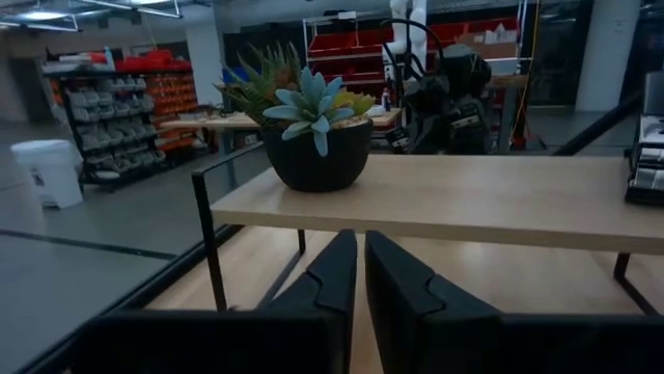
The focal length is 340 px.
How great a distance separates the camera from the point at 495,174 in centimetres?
31.8

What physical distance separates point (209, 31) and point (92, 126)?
1.746 metres

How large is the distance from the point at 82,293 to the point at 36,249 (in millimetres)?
927

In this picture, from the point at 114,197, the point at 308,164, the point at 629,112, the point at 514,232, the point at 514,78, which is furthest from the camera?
the point at 114,197

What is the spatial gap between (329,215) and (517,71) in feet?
7.348

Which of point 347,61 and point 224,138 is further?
point 347,61

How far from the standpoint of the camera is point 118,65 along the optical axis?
3.506 metres

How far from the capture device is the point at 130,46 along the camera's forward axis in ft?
13.625

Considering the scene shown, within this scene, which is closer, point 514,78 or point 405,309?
point 405,309

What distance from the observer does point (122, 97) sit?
3637mm

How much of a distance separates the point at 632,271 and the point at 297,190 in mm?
408

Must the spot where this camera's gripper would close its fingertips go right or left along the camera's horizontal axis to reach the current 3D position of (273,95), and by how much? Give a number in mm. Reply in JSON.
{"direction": "left", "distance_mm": 60}

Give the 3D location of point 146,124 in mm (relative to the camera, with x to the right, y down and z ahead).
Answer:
(-2198, -775, 3911)

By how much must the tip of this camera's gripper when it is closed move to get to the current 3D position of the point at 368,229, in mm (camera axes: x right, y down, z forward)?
(15, 10, 140)

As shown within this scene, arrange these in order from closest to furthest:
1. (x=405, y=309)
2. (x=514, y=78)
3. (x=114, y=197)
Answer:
(x=405, y=309), (x=514, y=78), (x=114, y=197)

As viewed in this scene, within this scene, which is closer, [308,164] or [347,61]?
[308,164]

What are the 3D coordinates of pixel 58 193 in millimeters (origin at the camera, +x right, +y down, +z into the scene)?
(-2560, 31, 3085)

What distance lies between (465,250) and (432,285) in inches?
16.69

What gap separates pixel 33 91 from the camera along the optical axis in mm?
3955

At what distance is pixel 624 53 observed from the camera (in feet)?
13.005

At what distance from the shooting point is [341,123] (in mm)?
272

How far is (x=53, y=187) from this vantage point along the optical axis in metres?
3.050

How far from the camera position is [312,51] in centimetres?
365.4

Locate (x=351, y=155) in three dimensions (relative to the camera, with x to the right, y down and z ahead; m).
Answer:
(0.014, -0.030, 0.285)

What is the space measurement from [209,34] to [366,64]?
2.070 m

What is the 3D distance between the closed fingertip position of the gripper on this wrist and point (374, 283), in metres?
0.018

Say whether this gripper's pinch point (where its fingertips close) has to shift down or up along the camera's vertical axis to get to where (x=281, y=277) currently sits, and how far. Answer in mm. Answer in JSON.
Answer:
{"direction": "down", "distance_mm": 92}
